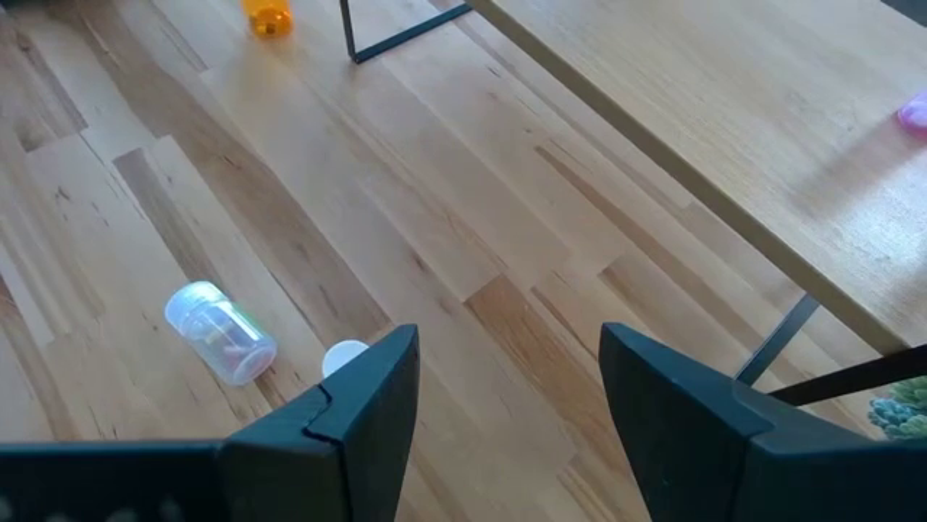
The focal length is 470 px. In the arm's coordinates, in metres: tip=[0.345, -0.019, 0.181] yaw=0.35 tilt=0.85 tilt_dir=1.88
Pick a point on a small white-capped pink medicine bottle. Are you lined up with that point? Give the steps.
Small white-capped pink medicine bottle: pixel (220, 331)
Going straight down, the gripper lands at: (473, 446)
Error right in the image ~ -0.147 m
Error up in the image ~ 0.056 m
Image right, in the arm's axes = (cos(yaw), sin(yaw)) = (cos(0.35), sin(0.35)) = (0.939, 0.343)
Image up, in the arm's axes = (-sin(yaw), cos(yaw)) = (-0.343, 0.939)
Move = error right * image right + error up * image up = -0.147 * (0.939, 0.343) + 0.056 * (-0.343, 0.939) = (-0.157, 0.002) m
Target = tip + move = (0.345, -0.019) + (-0.157, 0.002) = (0.188, -0.017) m
Length of the move = sqrt((-0.157)**2 + 0.002**2) = 0.157 m
Lined up (within 0.02 m)? 0.157 >= 0.02, so no
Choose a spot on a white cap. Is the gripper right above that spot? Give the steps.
White cap: pixel (200, 292)
Going straight down, the gripper lands at: (473, 446)
Error right in the image ~ -0.163 m
Error up in the image ~ 0.078 m
Image right, in the arm's axes = (cos(yaw), sin(yaw)) = (cos(0.35), sin(0.35)) = (0.939, 0.343)
Image up, in the arm's axes = (-sin(yaw), cos(yaw)) = (-0.343, 0.939)
Move = error right * image right + error up * image up = -0.163 * (0.939, 0.343) + 0.078 * (-0.343, 0.939) = (-0.180, 0.017) m
Target = tip + move = (0.345, -0.019) + (-0.180, 0.017) = (0.165, -0.002) m
Length of the move = sqrt((-0.180)**2 + 0.017**2) = 0.181 m
Lined up (within 0.02 m)? 0.181 >= 0.02, so no
